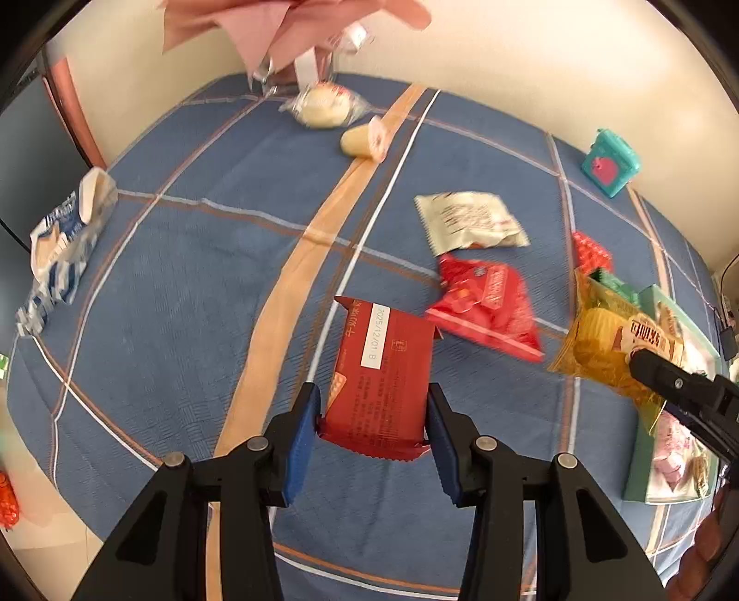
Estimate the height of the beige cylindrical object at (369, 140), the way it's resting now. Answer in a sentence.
The beige cylindrical object at (369, 140) rises 3.6cm from the tabletop.
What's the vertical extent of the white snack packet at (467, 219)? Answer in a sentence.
The white snack packet at (467, 219) stands 1.7cm high.
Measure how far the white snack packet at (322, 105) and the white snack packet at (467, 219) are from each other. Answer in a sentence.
Going straight from the white snack packet at (322, 105) to the white snack packet at (467, 219) covers 19.6cm.
